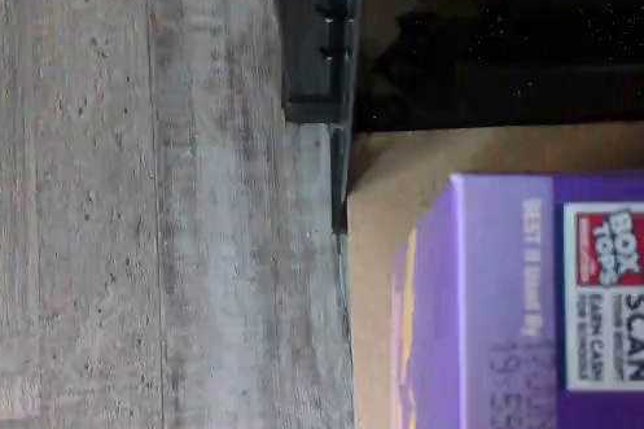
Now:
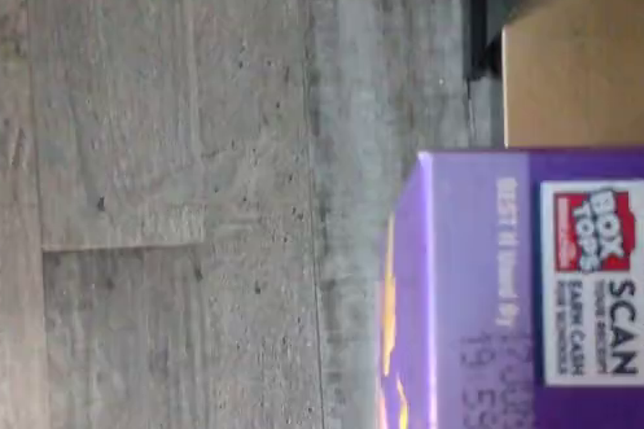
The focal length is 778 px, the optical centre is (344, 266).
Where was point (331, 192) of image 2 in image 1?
[185, 357]
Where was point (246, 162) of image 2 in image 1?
[90, 324]
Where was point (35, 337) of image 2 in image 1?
out of view
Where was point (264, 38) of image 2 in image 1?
[114, 188]
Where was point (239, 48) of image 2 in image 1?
[85, 199]
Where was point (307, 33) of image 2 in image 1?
[162, 182]
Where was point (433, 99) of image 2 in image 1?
[300, 252]
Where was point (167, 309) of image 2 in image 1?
out of view
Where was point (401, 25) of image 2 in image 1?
[265, 174]
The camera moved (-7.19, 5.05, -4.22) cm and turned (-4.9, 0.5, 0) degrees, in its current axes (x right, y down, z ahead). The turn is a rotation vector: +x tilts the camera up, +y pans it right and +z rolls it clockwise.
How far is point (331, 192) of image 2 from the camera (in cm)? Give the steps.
Same point in image 1: (185, 357)
Lens distortion: small
Corrected for the turn = (185, 357) rotated by (4.9, -0.5, 0) degrees = (179, 290)
Shift in x = 179 - 331 = -152 px
Pixels from centre = 179 - 344 = -165 px
Depth = (focal length × move right - pixels from centre × move ahead) / shift = (778 × (-7.19) - (-165) × (-4.22)) / (-152) = (-5593.82 - 696.3) / (-152) = -6290.12 / (-152) = 41.4 cm
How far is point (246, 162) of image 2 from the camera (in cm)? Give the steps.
Same point in image 1: (90, 324)
Lens distortion: small
Corrected for the turn = (90, 324) rotated by (4.9, -0.5, 0) degrees = (83, 257)
Shift in x = 83 - 246 = -163 px
Pixels from centre = 83 - 344 = -261 px
Depth = (focal length × move right - pixels from centre × move ahead) / shift = (778 × (-7.19) - (-261) × (-4.22)) / (-163) = (-5593.82 - 1101.42) / (-163) = -6695.24 / (-163) = 41.1 cm
